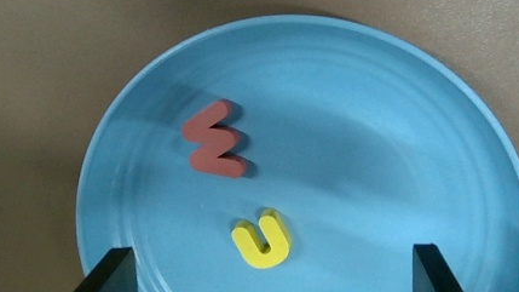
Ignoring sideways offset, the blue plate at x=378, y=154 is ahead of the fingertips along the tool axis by 4.7 centimetres.
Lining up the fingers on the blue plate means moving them 4.3 centimetres right and 2.2 centimetres up.
